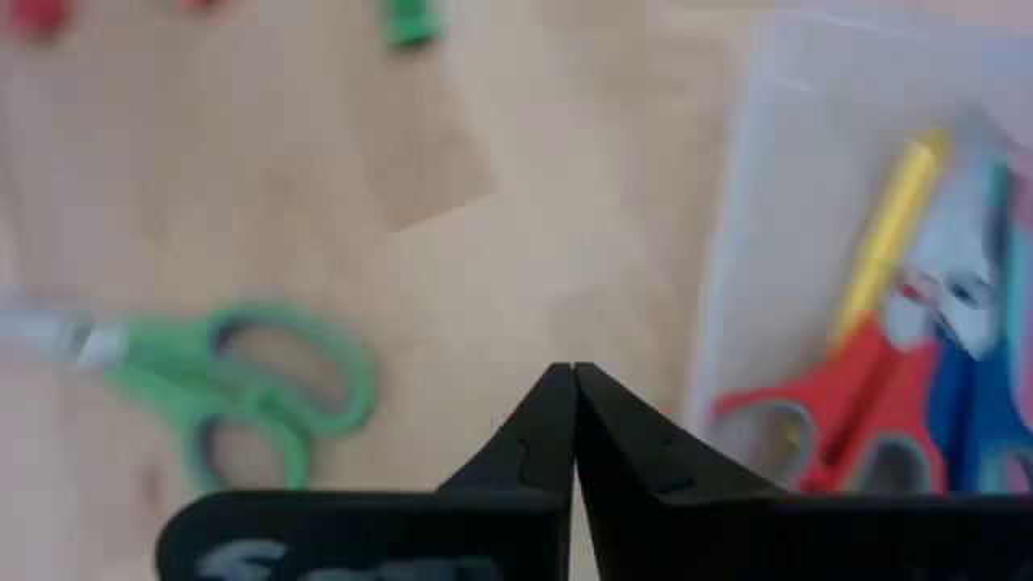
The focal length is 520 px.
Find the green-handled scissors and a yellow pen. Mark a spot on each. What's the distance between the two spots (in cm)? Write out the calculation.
Green-handled scissors: pixel (158, 357), depth ~ 19.7 cm
Yellow pen: pixel (906, 199), depth ~ 19.4 cm
Offset in the image plane ~ 28.9 cm
Depth offset = 19.7 - 19.4 = 0.3 cm
Straight-line distance = sqrt(offset in the image plane**2 + depth offset**2) = sqrt(28.9**2 + 0.3**2) = 28.9 cm
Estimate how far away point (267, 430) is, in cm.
19.4
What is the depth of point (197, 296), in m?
0.206
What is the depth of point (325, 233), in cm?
21.1
